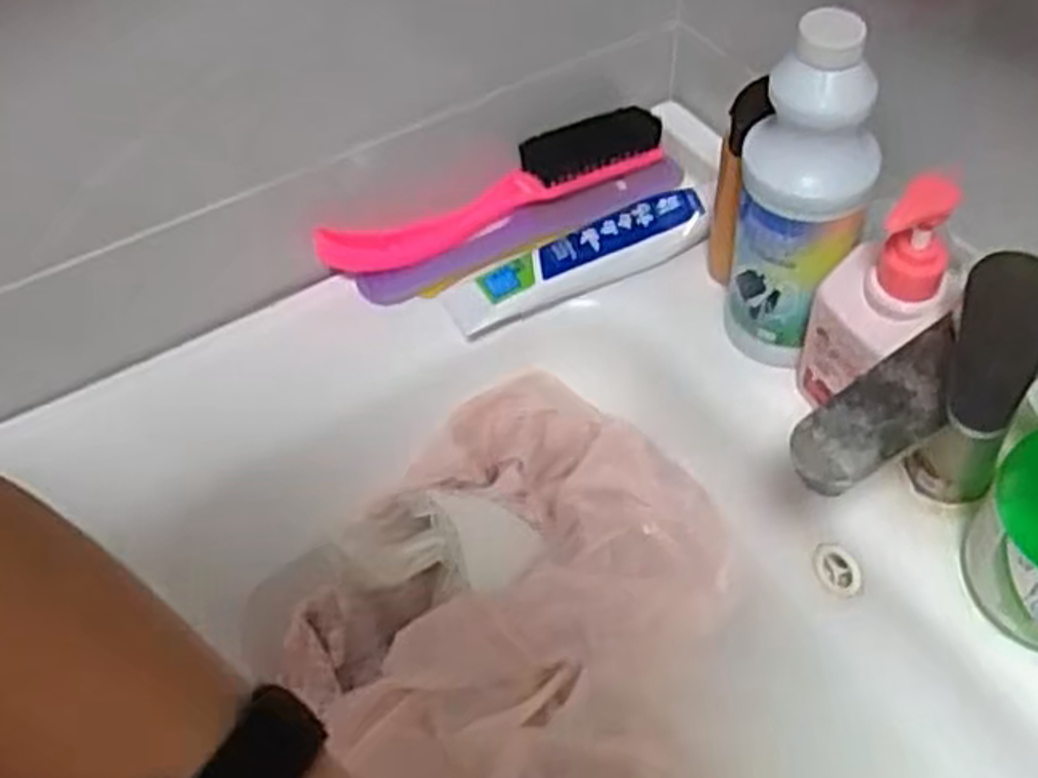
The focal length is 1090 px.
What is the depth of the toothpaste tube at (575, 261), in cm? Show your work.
Opposite edges: (452, 320), (705, 204)
Physical size across the line of sight ≈ 16.0 cm
Size in the image = √((705 − 452)² + (320 − 204)²) = 278 px
Distance = focal length × physical size / size in the image = 1090 × 16.0 / 278 = 62.7 cm
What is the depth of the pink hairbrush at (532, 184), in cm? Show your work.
Opposite edges: (324, 266), (661, 122)
Physical size across the line of sight ≈ 22.1 cm
Size in the image = √((661 − 324)² + (266 − 122)²) = 366 px
Distance = focal length × physical size / size in the image = 1090 × 22.1 / 366 = 65.8 cm
